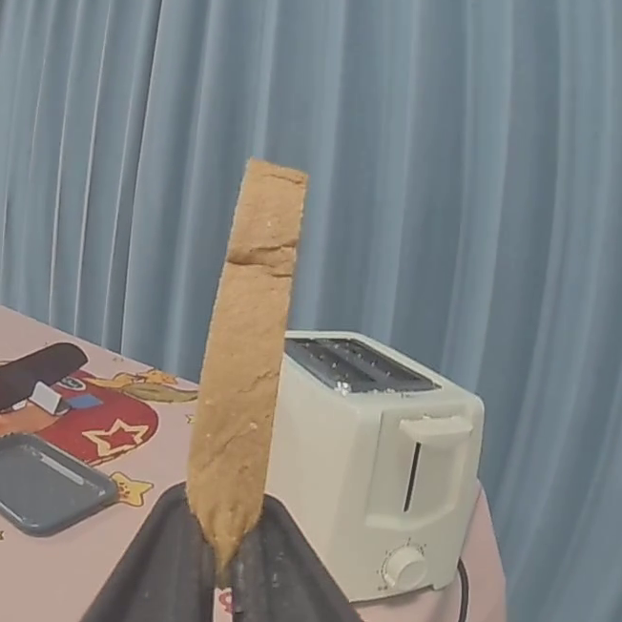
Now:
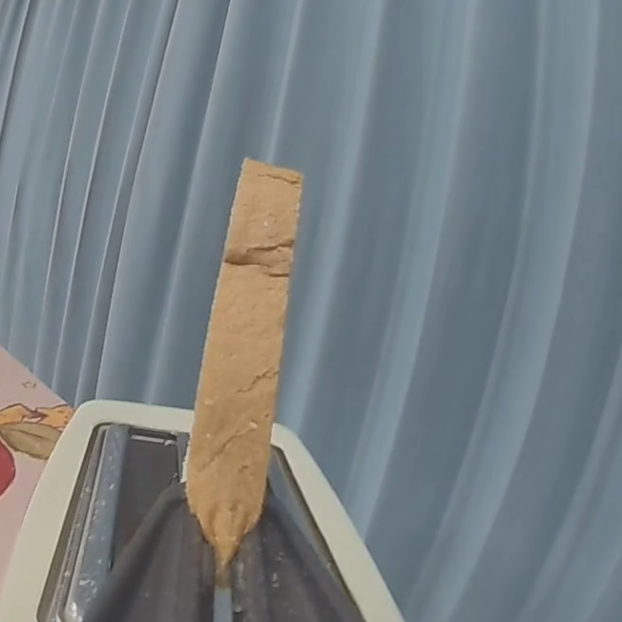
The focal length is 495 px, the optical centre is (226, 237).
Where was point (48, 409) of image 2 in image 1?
[145, 373]
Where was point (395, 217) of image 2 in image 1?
[367, 198]
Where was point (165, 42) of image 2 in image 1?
[149, 61]
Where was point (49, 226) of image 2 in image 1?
[49, 233]
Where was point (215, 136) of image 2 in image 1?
[207, 143]
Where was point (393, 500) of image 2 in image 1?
hidden
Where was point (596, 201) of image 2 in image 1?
[517, 176]
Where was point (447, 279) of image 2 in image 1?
[413, 242]
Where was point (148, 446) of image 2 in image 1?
[305, 343]
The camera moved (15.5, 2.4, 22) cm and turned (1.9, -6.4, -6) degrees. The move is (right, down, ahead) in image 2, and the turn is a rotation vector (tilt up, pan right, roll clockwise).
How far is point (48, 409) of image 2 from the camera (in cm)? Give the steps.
In image 1: (145, 373)
Lens distortion: too large to triangulate
Depth: about 57.6 cm
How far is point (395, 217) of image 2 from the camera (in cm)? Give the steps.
In image 1: (367, 198)
Lens distortion: small
Corrected for the turn = (367, 198) rotated by (-1.9, 6.4, 6) degrees = (431, 232)
Shift in x = 431 - 395 = 36 px
Pixels from centre = 431 - 226 = 205 px
Depth = (focal length * move right - pixels from centre * move ahead) / shift = (495 * 15.5 - 205 * 22) / 36 = (7672.5 - 4510) / 36 = 3162.5 / 36 = 87.8 cm
